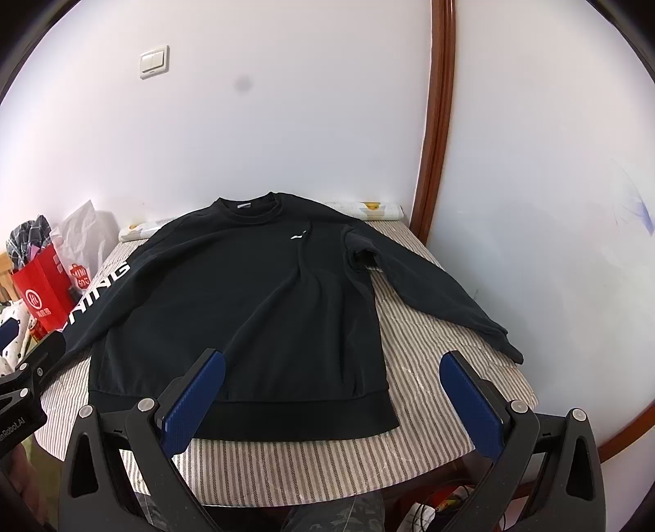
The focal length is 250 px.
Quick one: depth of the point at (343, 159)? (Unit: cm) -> about 72.2 cm
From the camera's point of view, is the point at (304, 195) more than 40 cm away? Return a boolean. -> true
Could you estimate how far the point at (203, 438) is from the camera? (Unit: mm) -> about 237 mm
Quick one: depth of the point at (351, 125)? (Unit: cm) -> about 66.0 cm
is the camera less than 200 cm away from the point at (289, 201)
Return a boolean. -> true
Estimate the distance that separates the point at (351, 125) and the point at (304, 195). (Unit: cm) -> about 26.6 cm
